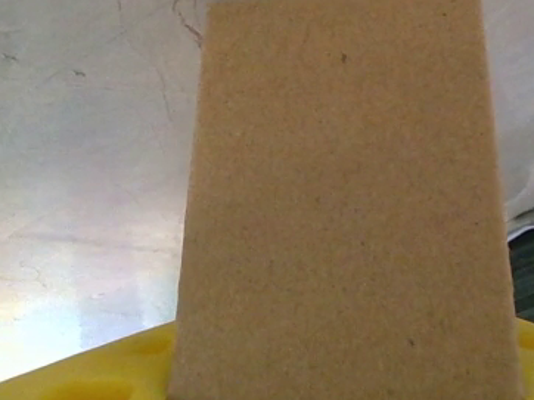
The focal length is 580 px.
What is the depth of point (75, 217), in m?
0.161
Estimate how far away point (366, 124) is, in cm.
7.4
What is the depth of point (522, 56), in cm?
15.3
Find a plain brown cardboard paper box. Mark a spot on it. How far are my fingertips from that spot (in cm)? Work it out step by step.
Where the fingertips would meet: at (338, 345), depth: about 9.3 cm
Plain brown cardboard paper box: at (347, 349), depth: about 6.5 cm
Ahead = object depth - fingertip depth = 6.5 - 9.3 = -2.8 cm
Right of the fingertips: about 0.1 cm
Down from the fingertips: about -1.0 cm
Distance = sqrt(ahead^2 + right^2 + down^2) = sqrt((-2.8)^2 + 0.1^2 + (-1.0)^2) = 3.0 cm
